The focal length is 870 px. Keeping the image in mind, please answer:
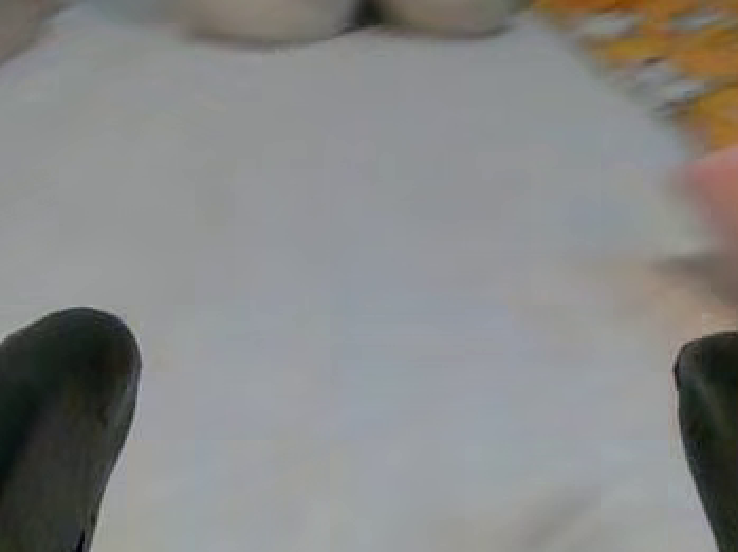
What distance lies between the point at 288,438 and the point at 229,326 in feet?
0.393

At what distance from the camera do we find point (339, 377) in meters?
0.499

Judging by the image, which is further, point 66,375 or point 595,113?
point 595,113

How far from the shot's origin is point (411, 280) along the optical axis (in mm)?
602

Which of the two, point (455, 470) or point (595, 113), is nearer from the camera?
point (455, 470)

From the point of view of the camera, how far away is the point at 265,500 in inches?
16.05

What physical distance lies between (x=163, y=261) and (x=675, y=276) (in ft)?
1.192

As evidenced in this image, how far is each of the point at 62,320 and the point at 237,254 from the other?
54.2 cm

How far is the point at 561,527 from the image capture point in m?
0.396

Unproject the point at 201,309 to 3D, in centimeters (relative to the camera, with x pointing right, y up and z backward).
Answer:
(-11.1, -2.3, -56.5)

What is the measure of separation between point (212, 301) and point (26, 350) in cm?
49.5

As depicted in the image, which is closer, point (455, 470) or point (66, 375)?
point (66, 375)

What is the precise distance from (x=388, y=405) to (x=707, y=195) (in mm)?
255

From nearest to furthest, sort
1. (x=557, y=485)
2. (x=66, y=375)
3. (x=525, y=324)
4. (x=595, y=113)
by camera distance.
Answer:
(x=66, y=375)
(x=557, y=485)
(x=525, y=324)
(x=595, y=113)

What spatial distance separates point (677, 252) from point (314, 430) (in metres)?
0.326

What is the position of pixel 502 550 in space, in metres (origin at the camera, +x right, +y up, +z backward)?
(0.058, -0.122, -0.383)

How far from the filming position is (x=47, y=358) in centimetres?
8.5

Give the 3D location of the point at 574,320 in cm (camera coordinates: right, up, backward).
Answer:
(13.0, -2.9, -55.4)

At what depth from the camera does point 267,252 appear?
2.093 feet

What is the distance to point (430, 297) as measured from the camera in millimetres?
580

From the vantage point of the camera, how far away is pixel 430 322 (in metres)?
0.552

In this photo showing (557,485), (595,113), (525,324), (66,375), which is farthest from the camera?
(595,113)

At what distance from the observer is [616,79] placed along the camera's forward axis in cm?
103.1
